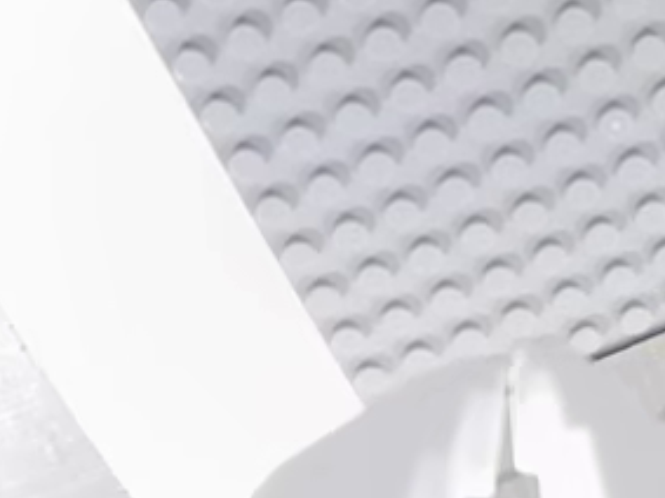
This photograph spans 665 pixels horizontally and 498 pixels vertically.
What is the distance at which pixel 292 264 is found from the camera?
0.618 feet

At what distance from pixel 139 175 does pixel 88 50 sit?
0.066 ft

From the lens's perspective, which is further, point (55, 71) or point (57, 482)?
point (57, 482)

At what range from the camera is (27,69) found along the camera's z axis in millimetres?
173

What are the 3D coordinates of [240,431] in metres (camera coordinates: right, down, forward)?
(-0.015, 0.029, 0.205)

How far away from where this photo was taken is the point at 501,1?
0.545ft

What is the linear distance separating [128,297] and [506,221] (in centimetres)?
5.7

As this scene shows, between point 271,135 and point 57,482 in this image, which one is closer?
point 271,135

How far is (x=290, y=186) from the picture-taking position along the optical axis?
18.2 centimetres

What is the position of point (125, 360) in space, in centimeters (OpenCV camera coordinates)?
(-3.2, 1.8, 19.8)

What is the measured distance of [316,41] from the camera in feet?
0.559

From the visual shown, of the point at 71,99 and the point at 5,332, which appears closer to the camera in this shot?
the point at 71,99

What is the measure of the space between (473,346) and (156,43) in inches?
2.63

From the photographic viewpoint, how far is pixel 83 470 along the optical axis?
0.210 metres

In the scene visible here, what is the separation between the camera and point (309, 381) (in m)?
0.200

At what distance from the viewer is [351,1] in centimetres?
16.6

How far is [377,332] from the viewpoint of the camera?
194 mm

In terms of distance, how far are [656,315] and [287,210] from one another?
0.059m

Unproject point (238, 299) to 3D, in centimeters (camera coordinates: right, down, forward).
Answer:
(-1.4, 0.8, 19.2)
